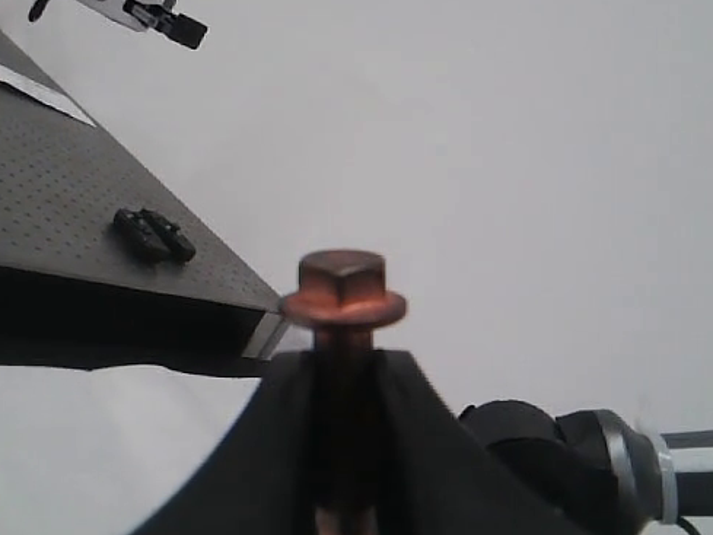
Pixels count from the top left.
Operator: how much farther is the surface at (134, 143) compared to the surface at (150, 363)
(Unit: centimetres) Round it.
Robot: approximately 50 centimetres
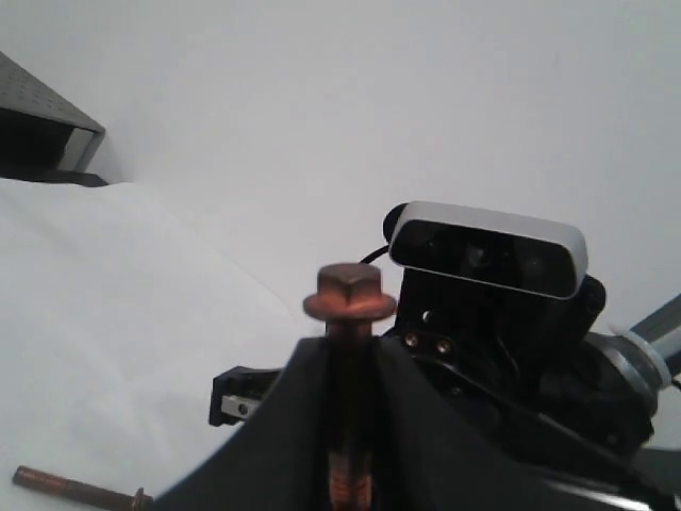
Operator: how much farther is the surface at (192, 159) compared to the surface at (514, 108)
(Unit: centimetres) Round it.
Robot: approximately 10 centimetres
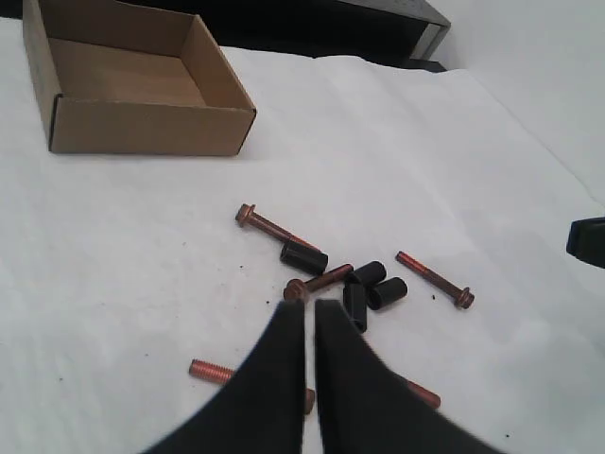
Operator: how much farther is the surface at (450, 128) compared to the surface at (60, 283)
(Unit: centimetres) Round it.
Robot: approximately 41 centimetres
